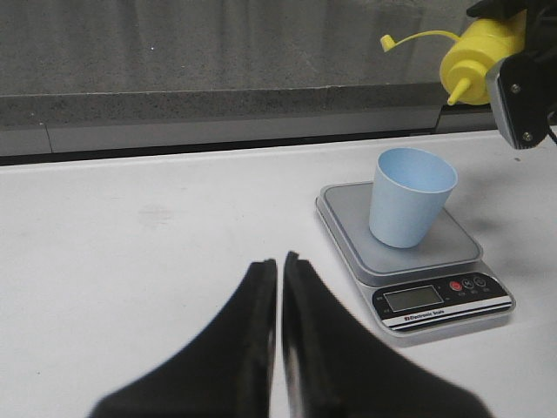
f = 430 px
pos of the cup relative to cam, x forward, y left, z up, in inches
(15.8, -4.4, -0.8)
